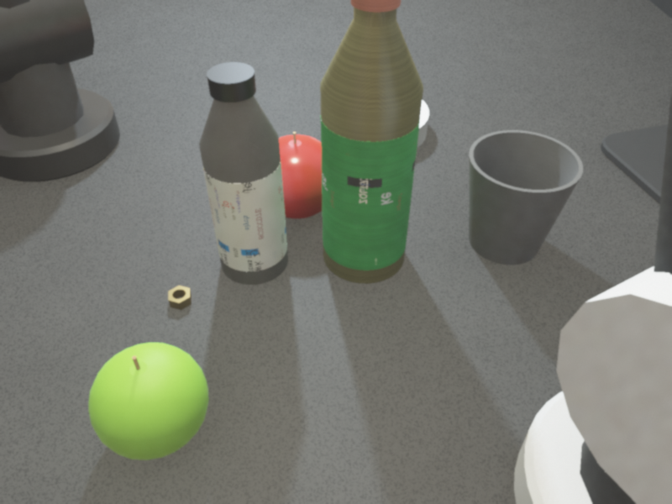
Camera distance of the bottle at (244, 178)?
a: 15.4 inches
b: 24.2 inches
a
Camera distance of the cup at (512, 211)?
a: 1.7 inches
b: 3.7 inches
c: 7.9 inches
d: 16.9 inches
d
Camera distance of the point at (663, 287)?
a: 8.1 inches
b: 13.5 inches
a
